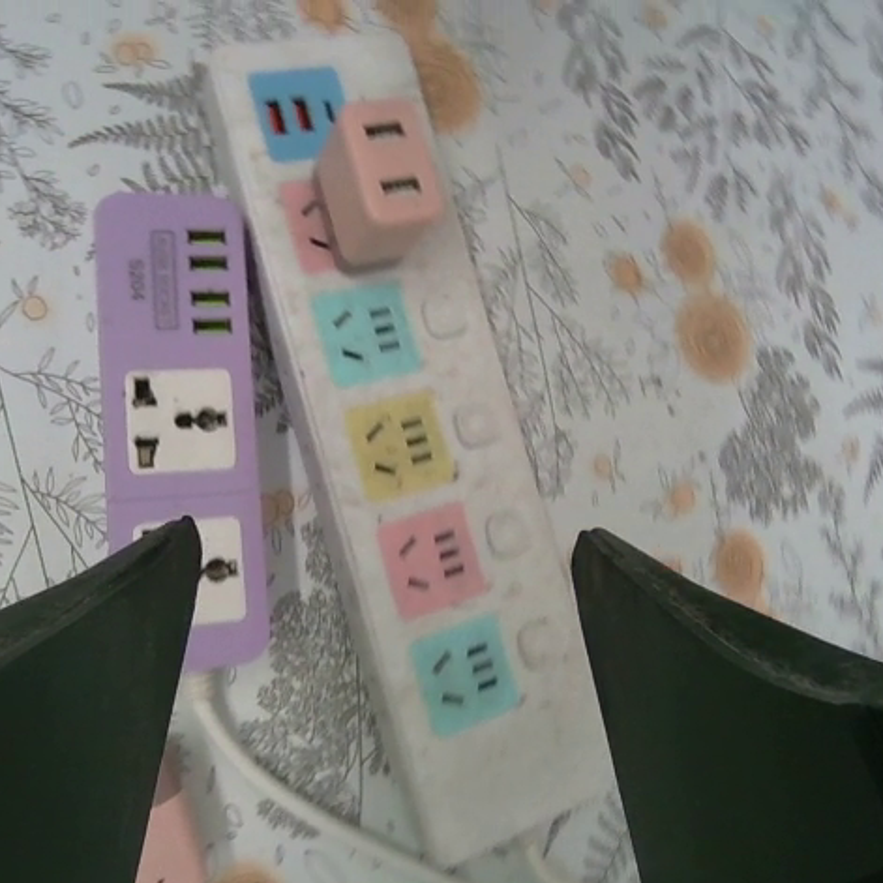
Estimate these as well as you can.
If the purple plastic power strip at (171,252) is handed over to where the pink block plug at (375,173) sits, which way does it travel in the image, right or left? right
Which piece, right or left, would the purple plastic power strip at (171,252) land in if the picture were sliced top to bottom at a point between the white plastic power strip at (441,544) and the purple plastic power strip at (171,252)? left
